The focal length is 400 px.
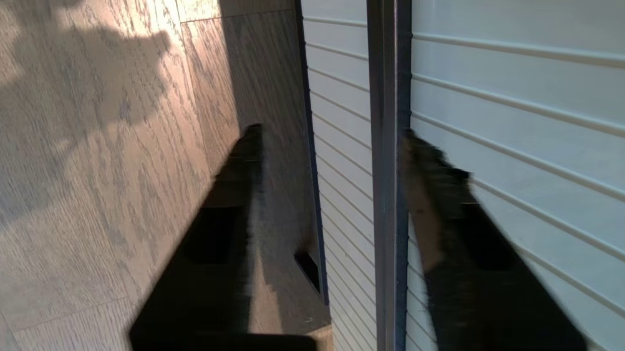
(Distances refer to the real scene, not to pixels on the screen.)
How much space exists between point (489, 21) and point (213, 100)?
334mm

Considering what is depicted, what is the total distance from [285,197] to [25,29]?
33.1 centimetres

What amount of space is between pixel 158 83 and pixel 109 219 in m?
0.167

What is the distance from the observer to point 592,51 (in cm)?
13.1

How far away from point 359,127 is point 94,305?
0.409 metres

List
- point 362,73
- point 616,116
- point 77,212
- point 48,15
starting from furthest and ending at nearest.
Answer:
point 77,212 > point 48,15 > point 362,73 > point 616,116

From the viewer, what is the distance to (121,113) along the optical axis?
0.411m

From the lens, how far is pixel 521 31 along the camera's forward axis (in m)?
0.152

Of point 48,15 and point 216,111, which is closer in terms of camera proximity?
point 48,15

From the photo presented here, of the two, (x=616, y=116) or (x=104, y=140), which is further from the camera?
(x=104, y=140)

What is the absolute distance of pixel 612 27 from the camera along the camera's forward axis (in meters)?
0.124

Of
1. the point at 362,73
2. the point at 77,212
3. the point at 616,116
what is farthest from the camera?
the point at 77,212

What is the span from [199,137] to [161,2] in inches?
5.75

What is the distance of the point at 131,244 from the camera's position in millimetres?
472

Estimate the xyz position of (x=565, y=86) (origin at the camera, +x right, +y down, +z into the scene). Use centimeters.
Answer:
(8.9, -3.2, 14.3)

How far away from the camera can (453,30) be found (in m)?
0.182

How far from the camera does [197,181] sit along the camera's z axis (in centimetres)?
47.2

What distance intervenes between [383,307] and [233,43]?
305 millimetres

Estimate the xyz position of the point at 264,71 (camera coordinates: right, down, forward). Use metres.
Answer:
(-0.055, -0.119, 0.452)

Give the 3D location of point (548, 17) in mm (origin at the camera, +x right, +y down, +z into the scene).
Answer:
(83, -56, 141)

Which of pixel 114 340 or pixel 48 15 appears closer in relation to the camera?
pixel 48 15

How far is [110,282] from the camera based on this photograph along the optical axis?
0.480m

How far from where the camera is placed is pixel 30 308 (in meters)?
0.453
